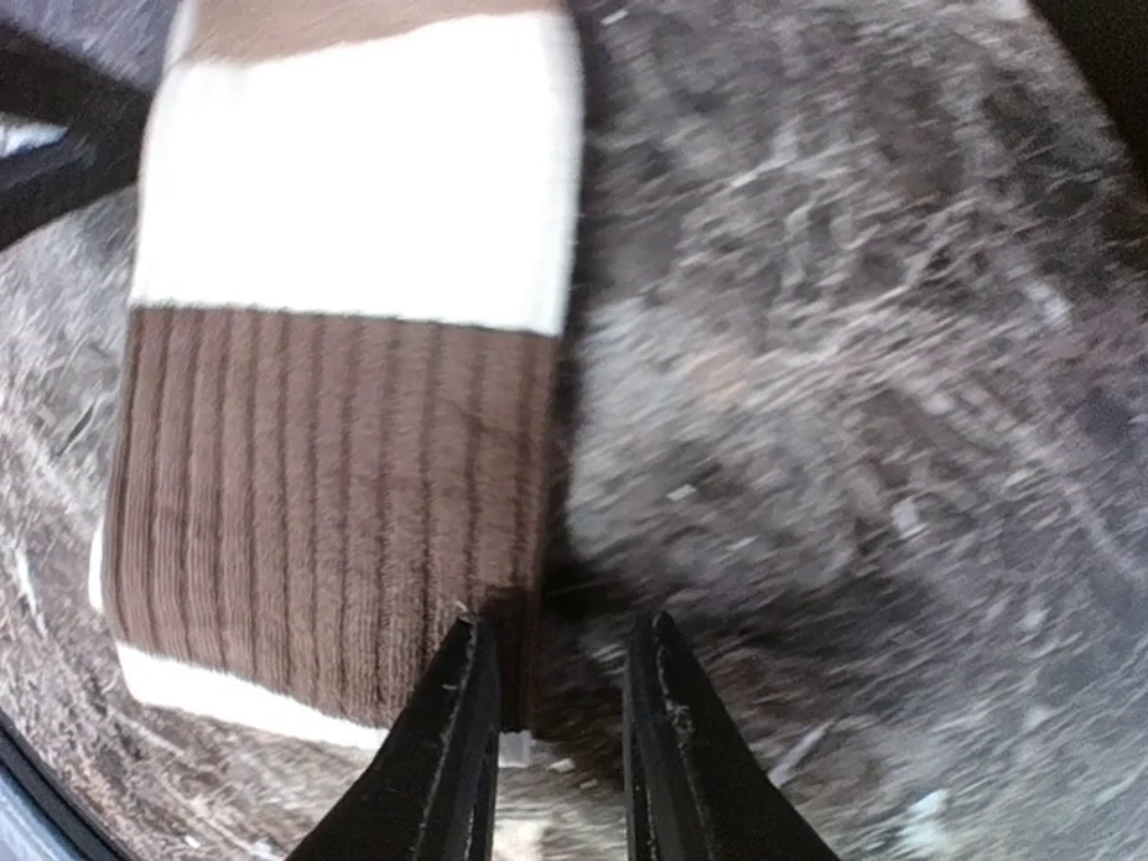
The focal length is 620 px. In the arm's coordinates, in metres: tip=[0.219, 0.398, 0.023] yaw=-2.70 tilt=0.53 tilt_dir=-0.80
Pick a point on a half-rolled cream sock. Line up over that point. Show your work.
Half-rolled cream sock: at (361, 178)
Spot straight below the gripper: (580, 616)
Gap right in the picture: about -0.032 m
Gap up in the picture: about 0.068 m
Picture right, in the arm's axes = (cos(yaw), sin(yaw)) = (cos(-2.70), sin(-2.70)) = (-0.904, -0.427)
Picture up, in the arm's axes = (-sin(yaw), cos(yaw)) = (0.427, -0.904)
Move = gap right * picture right + gap up * picture up = -0.032 * (-0.904, -0.427) + 0.068 * (0.427, -0.904) = (0.058, -0.048) m
Goal = tip + move = (0.219, 0.398) + (0.058, -0.048) = (0.277, 0.350) m
Length of the move = sqrt(0.058^2 + (-0.048)^2) = 0.075 m
Lined up before the move (within 0.02 m)? 0.075 >= 0.02, so no
